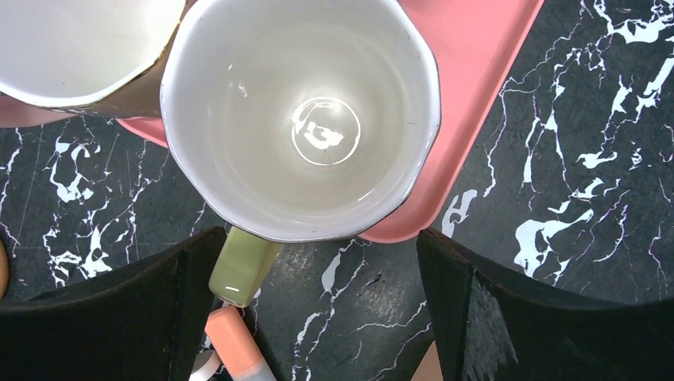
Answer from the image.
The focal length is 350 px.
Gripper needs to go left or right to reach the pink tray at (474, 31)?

Right

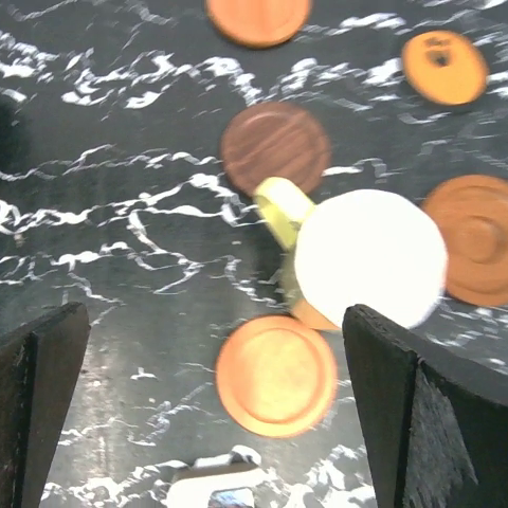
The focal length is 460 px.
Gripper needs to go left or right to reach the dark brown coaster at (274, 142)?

Right

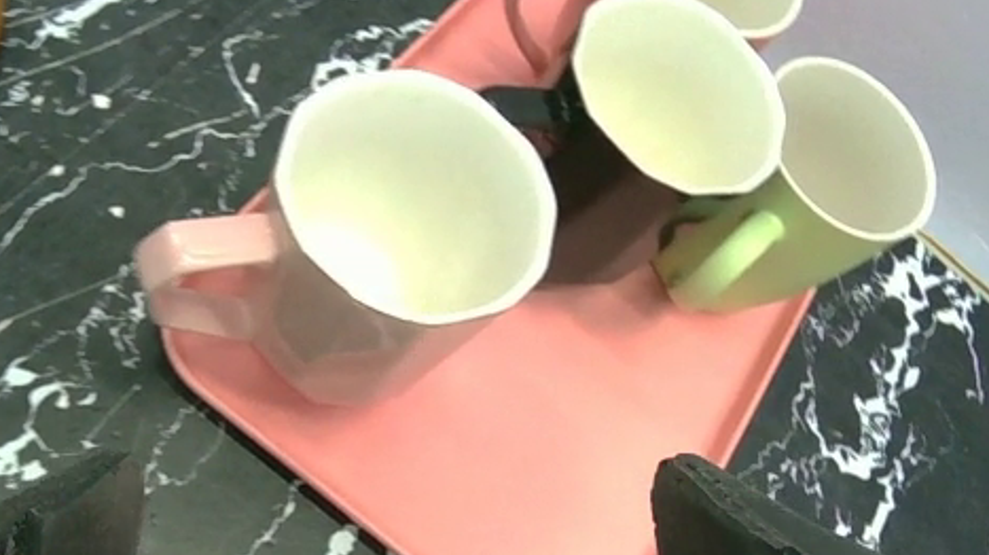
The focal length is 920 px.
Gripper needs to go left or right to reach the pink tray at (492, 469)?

Right

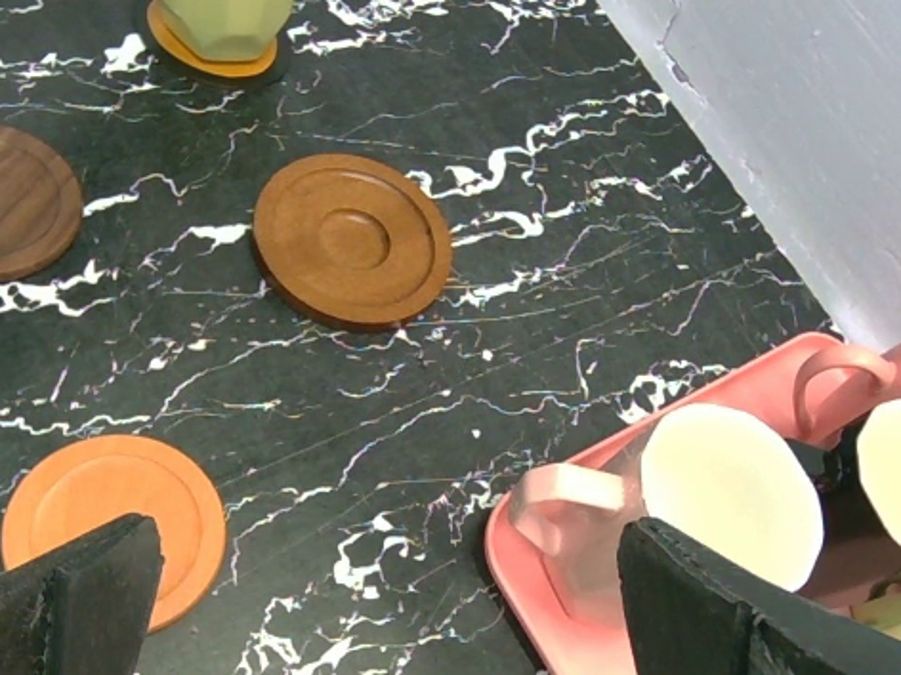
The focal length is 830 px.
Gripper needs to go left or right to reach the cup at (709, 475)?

Right

